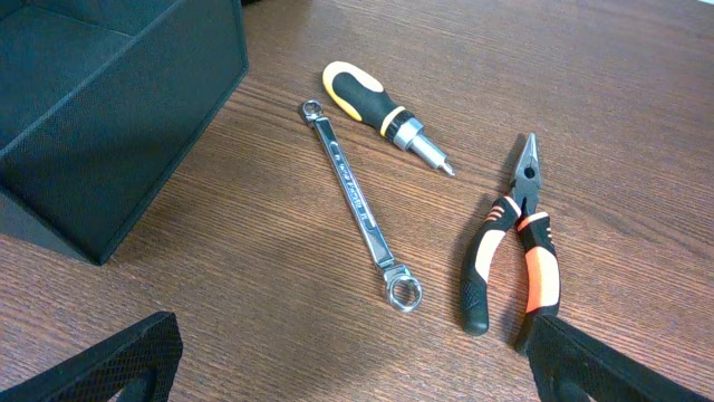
**For this image, determine the depth of the silver wrench @ [393, 269].
1) 14.3 in
2) 8.1 in**
2

**How much should the claw move across and up or down to aim at the stubby screwdriver @ [358, 93]?
1) 0.1 in right / 1.3 in up
2) 0.1 in right / 1.3 in down**
1

**If the end effector travels 10 in straight along where it's pointed, does it stop short of the stubby screwdriver @ [358, 93]?
1) Yes
2) No**
2

**For alignment with the silver wrench @ [393, 269], what lateral step should the arm take?
1) 0.9 in right
2) 0.9 in left**
1

